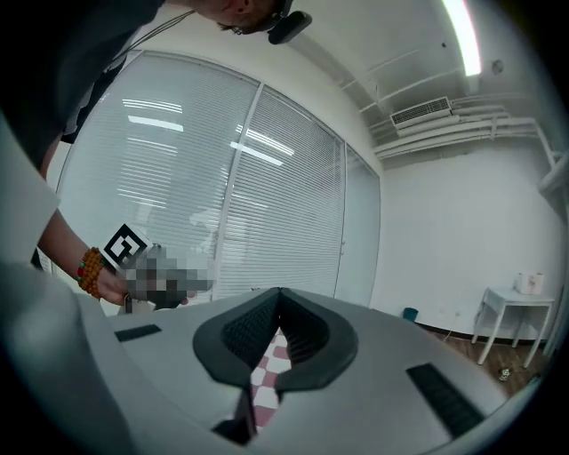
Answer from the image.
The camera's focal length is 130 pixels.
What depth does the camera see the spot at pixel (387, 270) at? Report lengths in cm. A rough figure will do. Somewhere near 178 cm.
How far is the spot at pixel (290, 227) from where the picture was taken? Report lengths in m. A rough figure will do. Somewhere near 0.95 m.
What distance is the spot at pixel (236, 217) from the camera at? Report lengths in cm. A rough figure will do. Looks like 75 cm.
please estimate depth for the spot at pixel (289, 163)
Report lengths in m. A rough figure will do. It's roughly 0.95 m from the lens.
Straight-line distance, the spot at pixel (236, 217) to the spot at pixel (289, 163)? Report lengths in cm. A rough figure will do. ~57 cm
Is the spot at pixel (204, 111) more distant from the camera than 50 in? no
